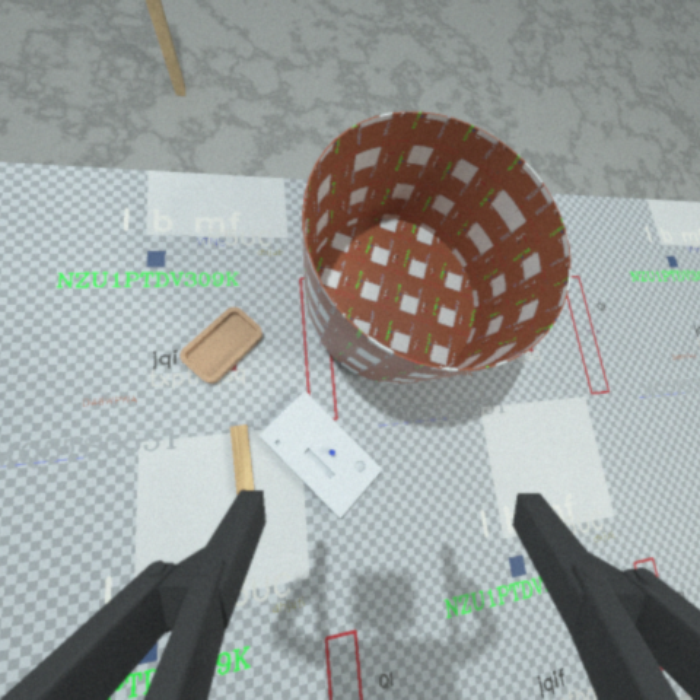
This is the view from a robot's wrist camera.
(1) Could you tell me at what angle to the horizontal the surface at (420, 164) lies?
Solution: 86°
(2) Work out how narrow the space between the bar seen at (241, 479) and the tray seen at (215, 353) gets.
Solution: 5.2cm
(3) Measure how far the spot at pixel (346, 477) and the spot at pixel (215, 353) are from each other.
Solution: 19.8cm
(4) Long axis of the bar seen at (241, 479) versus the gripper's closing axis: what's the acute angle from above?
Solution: 79°
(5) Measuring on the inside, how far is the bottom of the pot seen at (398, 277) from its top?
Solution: 15.0cm
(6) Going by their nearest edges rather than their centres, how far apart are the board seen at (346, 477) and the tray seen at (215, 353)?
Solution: 7.5cm
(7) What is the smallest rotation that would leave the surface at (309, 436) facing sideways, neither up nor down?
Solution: 90°
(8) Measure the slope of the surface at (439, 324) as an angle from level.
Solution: 0°
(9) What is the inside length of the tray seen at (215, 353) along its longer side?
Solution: 7.3cm
